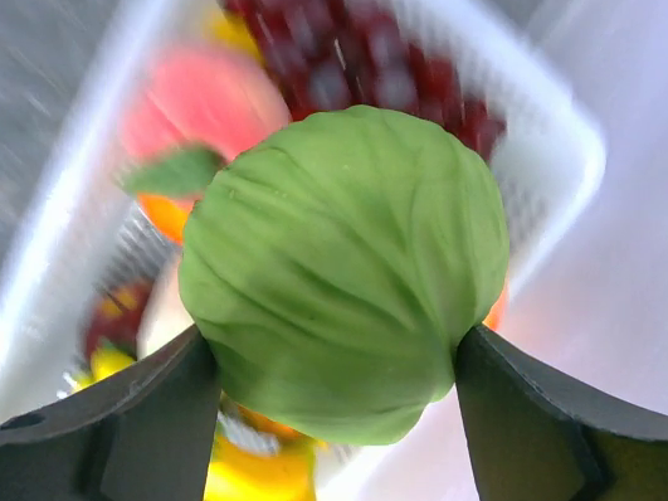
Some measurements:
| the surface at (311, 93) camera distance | 22.7 cm |
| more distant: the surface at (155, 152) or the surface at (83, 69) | the surface at (83, 69) |
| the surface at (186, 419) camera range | 11.0 cm |
